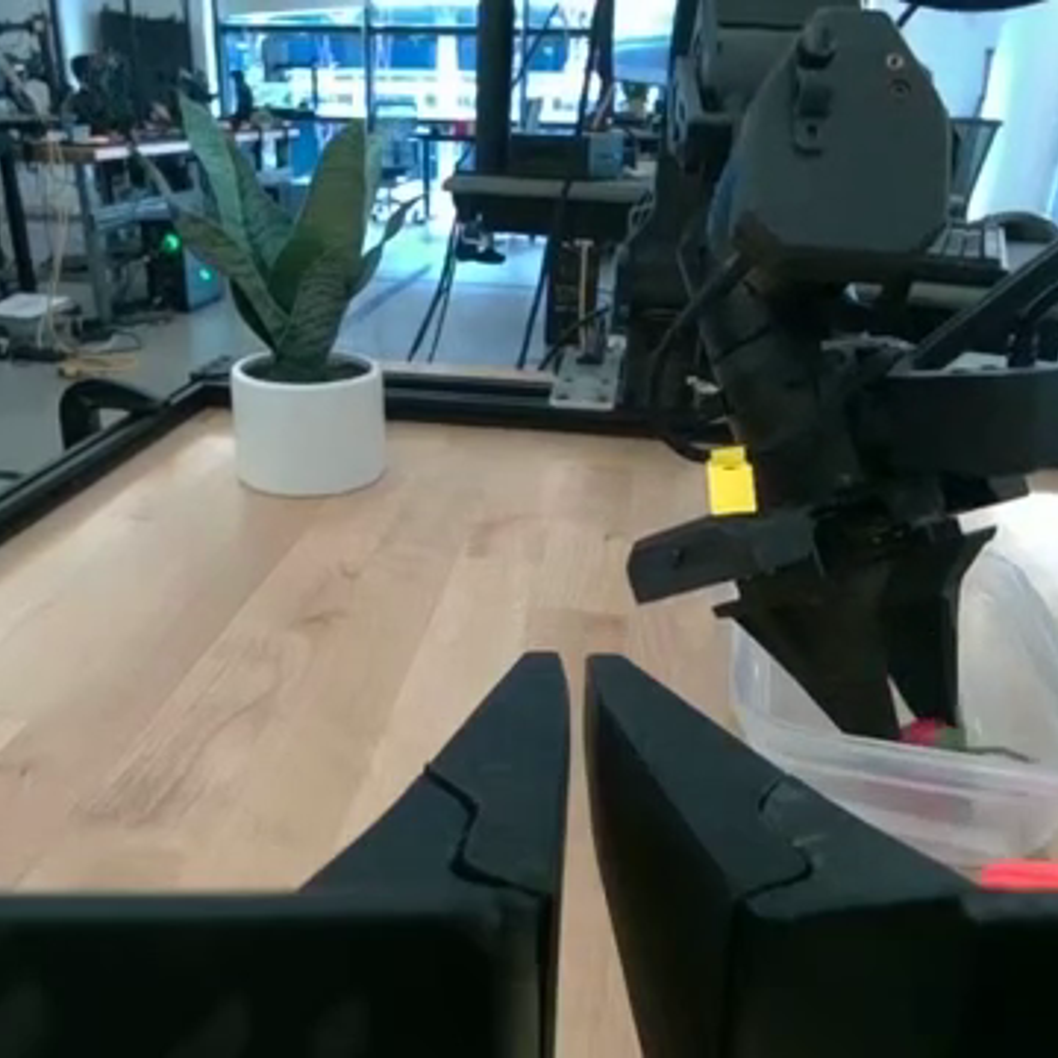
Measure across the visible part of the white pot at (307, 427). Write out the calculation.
Real size ≈ 9.3 cm
Edge pixels: (233, 424), (383, 424)
Size in pixels = 383 − 233 = 150 px
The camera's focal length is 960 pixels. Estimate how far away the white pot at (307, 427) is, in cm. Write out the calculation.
Depth = focal length × real size / size in pixels = 960 × 9.3 / 150 = 59.5 cm
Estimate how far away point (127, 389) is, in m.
0.69
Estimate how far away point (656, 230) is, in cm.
65.3
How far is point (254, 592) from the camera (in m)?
0.48
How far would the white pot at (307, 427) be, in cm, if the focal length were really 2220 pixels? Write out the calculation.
Depth = focal length × real size / size in pixels = 2220 × 9.3 / 150 = 137.6 cm
